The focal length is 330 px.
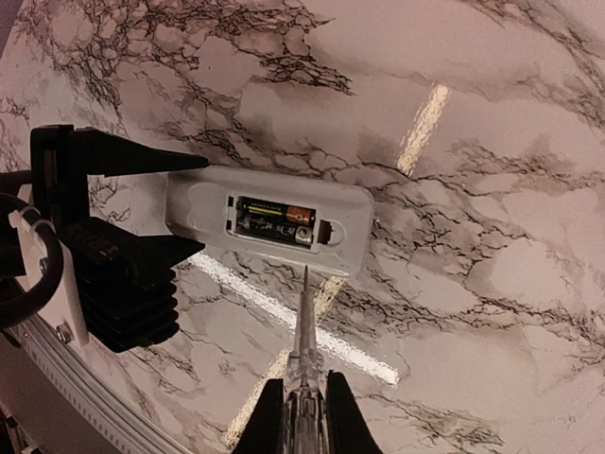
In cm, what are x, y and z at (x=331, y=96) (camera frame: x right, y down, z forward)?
(2.4, -8.5, 20.3)

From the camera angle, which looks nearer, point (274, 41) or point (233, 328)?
point (274, 41)

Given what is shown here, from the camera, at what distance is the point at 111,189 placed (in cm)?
26.8

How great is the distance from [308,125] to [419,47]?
0.09m

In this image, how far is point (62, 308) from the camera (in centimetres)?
8.4

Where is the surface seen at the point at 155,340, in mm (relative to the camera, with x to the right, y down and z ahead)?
(-44, 36, 91)

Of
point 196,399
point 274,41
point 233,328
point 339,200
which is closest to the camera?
point 339,200

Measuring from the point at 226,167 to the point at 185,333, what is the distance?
15.9cm

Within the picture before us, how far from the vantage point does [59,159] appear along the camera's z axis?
0.395 ft

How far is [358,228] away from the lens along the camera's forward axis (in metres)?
0.16

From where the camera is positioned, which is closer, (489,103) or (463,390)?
(489,103)

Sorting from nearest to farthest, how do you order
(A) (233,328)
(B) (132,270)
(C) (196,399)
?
(B) (132,270) < (A) (233,328) < (C) (196,399)

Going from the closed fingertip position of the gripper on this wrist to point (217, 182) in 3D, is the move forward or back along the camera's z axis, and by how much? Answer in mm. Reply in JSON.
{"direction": "forward", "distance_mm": 91}

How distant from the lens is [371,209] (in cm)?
16.0

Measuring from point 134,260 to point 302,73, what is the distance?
0.17m

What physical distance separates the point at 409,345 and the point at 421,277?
51 mm

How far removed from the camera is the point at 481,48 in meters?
0.17

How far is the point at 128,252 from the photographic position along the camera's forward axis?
0.09 metres

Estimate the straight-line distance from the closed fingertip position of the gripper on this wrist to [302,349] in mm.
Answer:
13

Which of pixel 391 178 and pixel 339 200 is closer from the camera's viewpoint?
pixel 339 200

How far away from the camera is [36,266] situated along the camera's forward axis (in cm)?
8.9

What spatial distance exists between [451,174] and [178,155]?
0.17m

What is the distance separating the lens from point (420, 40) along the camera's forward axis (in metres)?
0.18

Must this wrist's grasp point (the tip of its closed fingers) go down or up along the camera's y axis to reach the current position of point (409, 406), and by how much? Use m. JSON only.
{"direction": "down", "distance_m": 0.089}

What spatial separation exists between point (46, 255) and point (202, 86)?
0.620 ft

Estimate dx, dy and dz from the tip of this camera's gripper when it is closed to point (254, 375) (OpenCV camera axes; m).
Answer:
(-0.036, 0.073, 0.155)

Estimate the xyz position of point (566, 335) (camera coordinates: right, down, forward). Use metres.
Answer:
(0.202, 0.082, 0.174)
